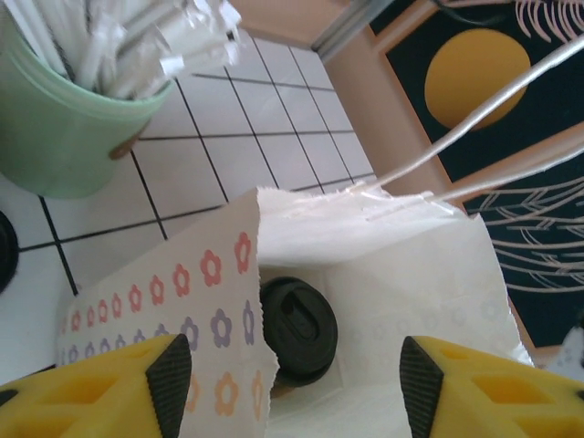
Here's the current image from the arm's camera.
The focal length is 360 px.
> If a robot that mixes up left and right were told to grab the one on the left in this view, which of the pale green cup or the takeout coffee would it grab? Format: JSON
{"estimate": "the takeout coffee"}
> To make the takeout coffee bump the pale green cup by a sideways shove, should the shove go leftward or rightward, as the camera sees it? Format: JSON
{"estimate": "leftward"}
